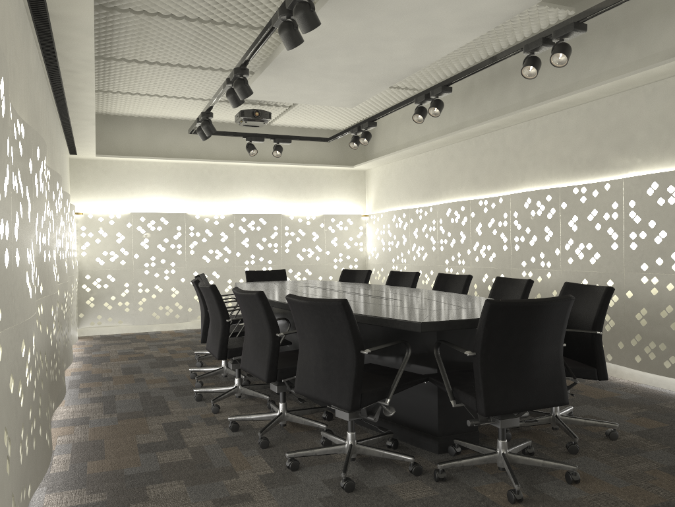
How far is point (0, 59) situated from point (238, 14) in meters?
2.79

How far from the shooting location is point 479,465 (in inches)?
100

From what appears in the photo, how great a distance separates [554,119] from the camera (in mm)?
4723

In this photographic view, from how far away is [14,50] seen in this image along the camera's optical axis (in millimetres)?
2167

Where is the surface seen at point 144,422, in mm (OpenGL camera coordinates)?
(-1078, -942, -3258)

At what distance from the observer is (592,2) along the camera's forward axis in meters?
4.16

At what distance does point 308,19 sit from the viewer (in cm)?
247

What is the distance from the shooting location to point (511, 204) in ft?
16.8

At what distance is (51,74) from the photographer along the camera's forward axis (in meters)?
3.51

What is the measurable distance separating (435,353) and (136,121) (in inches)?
221

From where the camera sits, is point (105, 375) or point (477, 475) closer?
point (477, 475)

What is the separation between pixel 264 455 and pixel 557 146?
11.2 feet

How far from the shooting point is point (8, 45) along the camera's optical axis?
203 centimetres

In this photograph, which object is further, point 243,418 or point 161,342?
point 161,342

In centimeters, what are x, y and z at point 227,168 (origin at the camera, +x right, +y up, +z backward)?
(-137, 106, -732)

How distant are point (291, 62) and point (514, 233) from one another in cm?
250

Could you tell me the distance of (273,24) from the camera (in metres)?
2.79

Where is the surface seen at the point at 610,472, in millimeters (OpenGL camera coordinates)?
(1141, -915, -2446)

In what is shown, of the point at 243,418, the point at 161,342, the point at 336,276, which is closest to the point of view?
the point at 243,418

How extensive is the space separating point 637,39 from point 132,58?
3.75 m

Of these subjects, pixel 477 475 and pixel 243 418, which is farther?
pixel 243 418

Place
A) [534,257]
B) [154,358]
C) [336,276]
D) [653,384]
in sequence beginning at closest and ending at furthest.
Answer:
[653,384]
[534,257]
[154,358]
[336,276]

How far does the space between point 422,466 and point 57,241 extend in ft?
8.03
